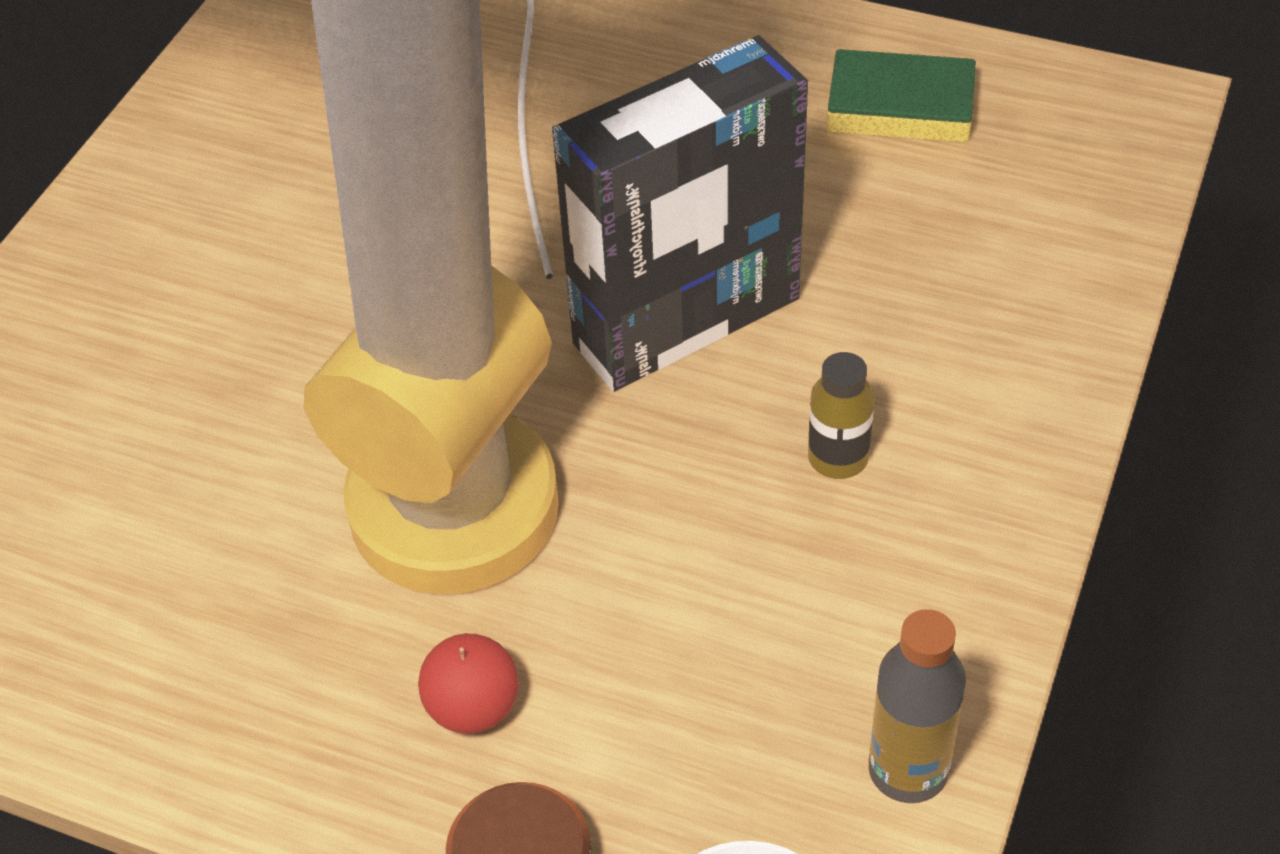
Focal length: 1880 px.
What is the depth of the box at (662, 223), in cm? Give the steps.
Real size ≈ 18.1 cm
Endpoints: (565, 267), (804, 161)
Size in pixels = √((804 - 565)² + (267 - 161)²) = 261 px
Depth = focal length · real size / size in pixels = 1880 · 18.1 / 261 = 130.4 cm
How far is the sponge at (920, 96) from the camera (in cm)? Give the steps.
Real size ≈ 11.4 cm
Endpoints: (830, 90), (972, 100)
Size in pixels = √((972 - 830)² + (100 - 90)²) = 142 px
Depth = focal length · real size / size in pixels = 1880 · 11.4 / 142 = 150.9 cm
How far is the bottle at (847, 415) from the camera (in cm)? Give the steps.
Real size ≈ 4.1 cm
Endpoints: (810, 413), (872, 417)
Size in pixels = √((872 - 810)² + (417 - 413)²) = 62 px
Depth = focal length · real size / size in pixels = 1880 · 4.1 / 62 = 124.3 cm
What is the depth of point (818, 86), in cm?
156.5
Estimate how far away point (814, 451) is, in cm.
129.4
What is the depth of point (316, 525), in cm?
129.3
